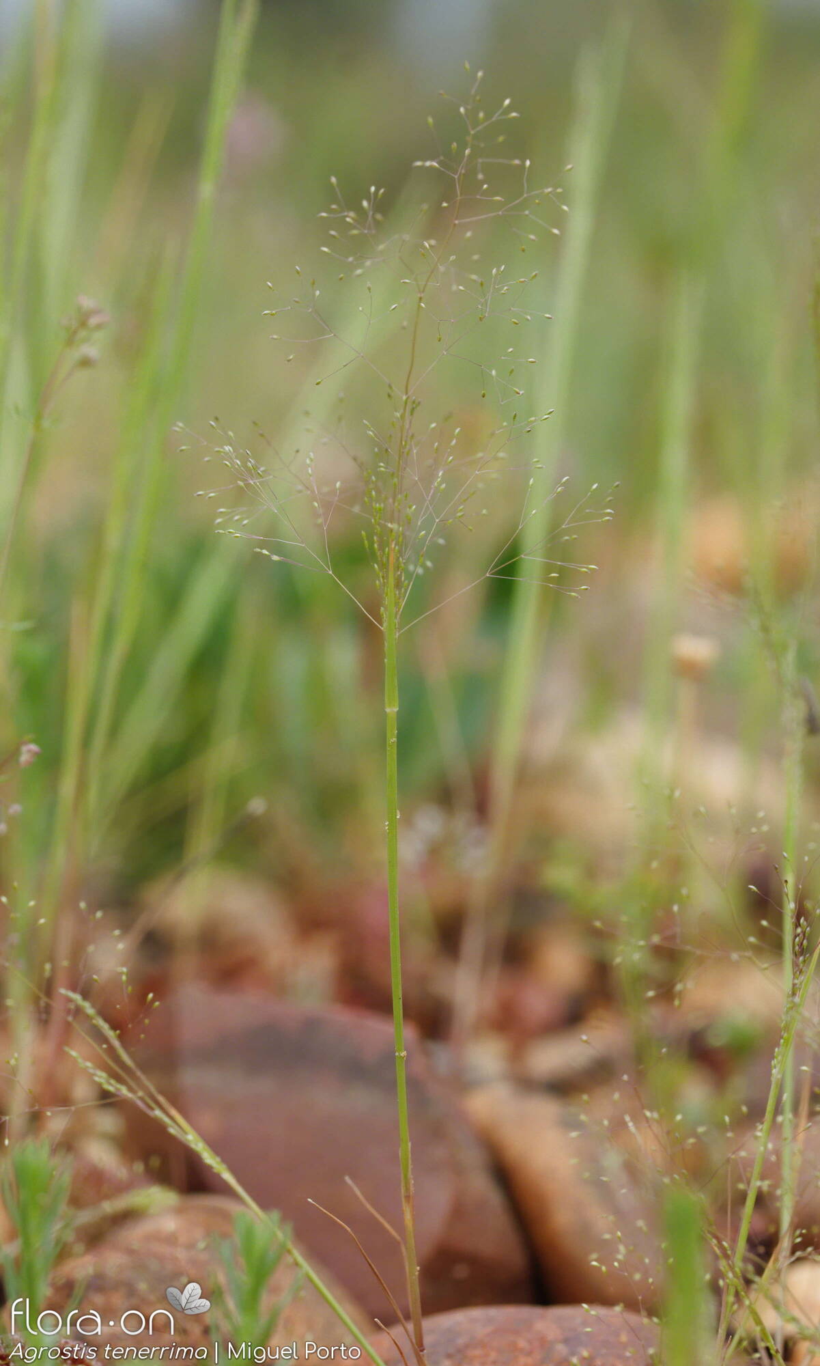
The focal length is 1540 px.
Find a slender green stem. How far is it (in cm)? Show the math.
Position in the image: (395, 929)
Opposite edges: (390, 546), (422, 1349)
Size in the image = sqrt((422 - 390)**2 + (1349 - 546)**2) = 804 px
Actual size ~ 10.0 cm
Depth = focal length * actual size / size in the image = 1540 * 10.0 / 804 = 19.2 cm
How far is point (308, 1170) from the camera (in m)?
0.285
